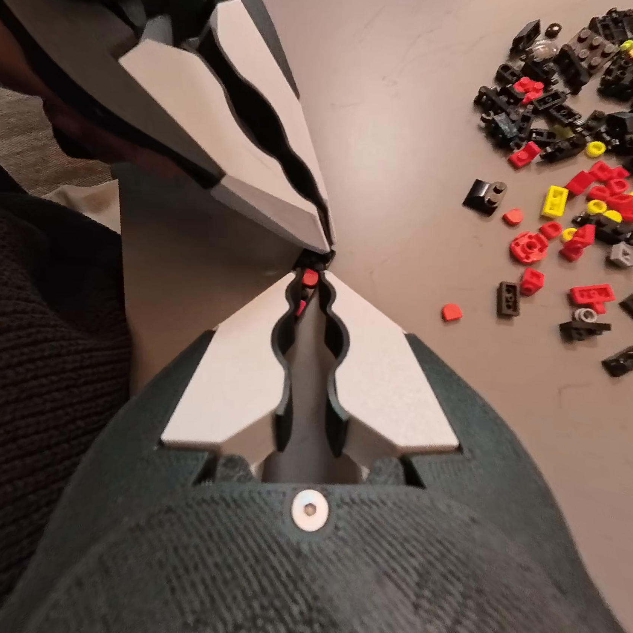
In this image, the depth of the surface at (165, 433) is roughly 3 in.
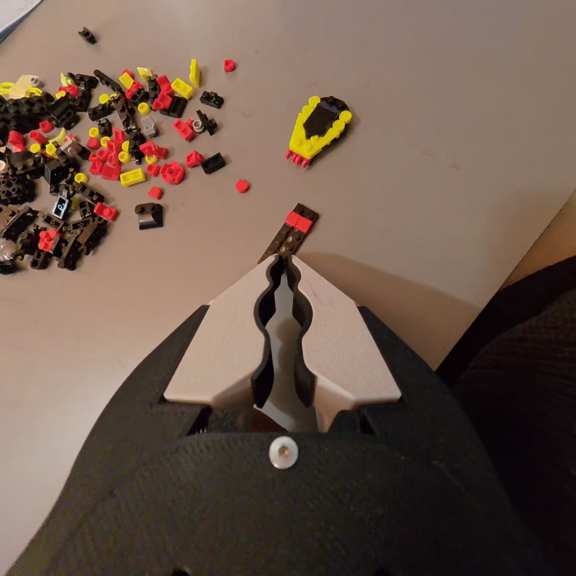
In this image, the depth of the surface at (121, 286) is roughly 6 in.
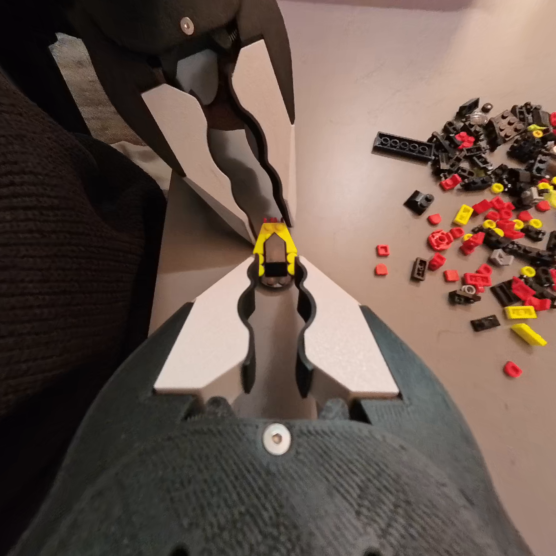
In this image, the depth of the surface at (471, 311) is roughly 6 in.
